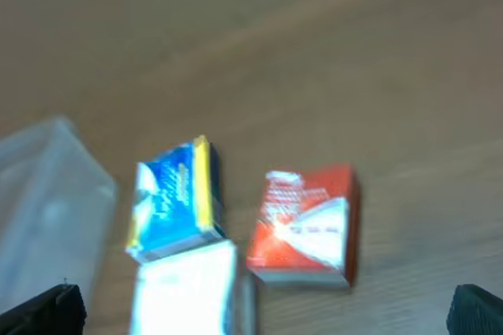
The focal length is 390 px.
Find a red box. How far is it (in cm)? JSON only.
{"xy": [303, 250], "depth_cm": 26.6}
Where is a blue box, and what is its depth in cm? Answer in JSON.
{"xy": [176, 223], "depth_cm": 33.2}
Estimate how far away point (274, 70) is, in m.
0.485
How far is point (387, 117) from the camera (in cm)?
35.5
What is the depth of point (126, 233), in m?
0.398
